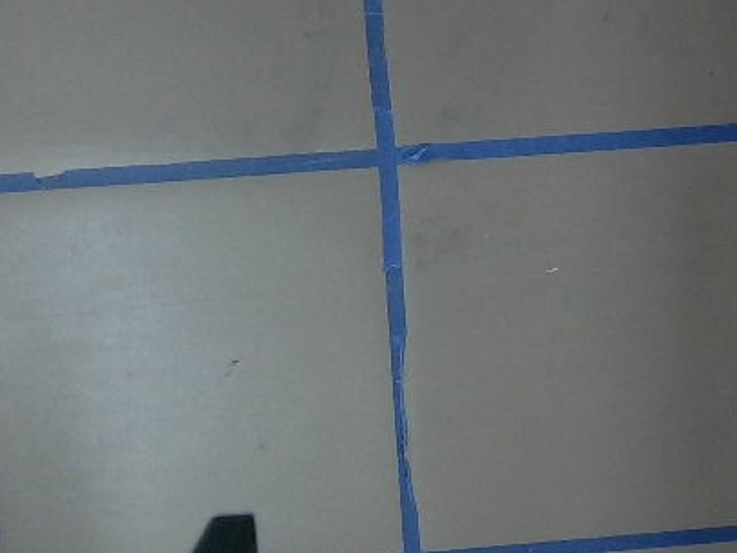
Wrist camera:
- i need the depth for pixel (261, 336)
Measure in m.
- ~0.48 metres
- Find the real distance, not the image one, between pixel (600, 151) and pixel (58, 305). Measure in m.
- ~0.31 metres
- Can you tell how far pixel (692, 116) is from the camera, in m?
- ~0.44 metres
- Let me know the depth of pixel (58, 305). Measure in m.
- ~0.48 metres
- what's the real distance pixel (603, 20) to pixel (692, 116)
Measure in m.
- ~0.07 metres
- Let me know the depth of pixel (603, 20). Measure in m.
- ~0.44 metres
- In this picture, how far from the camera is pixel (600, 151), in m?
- ~0.45 metres
